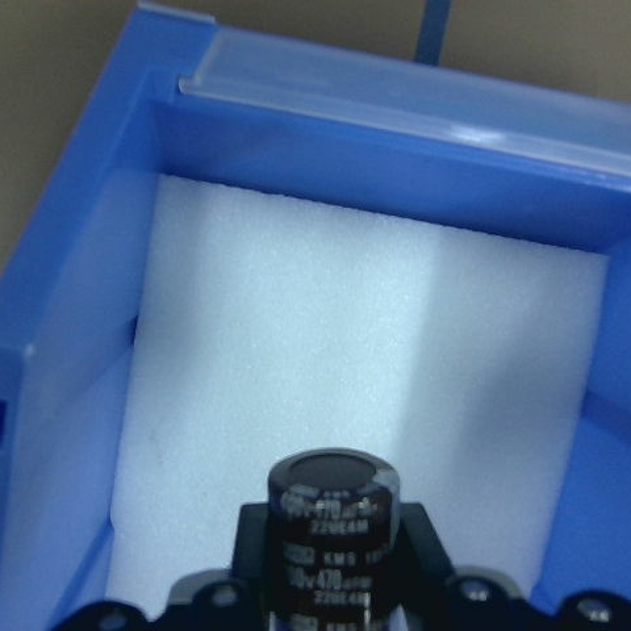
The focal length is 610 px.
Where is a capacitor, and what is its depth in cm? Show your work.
Pixel: (333, 498)
Edge pixels: (268, 539), (395, 539)
Span in the image = 395 - 268 = 127 px
True span ~ 2.9 cm
Depth = focal length * true span / span in the image = 610 * 2.9 / 127 = 13.9 cm
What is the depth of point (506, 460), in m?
0.26
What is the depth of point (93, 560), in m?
0.23
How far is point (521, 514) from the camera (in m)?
0.26
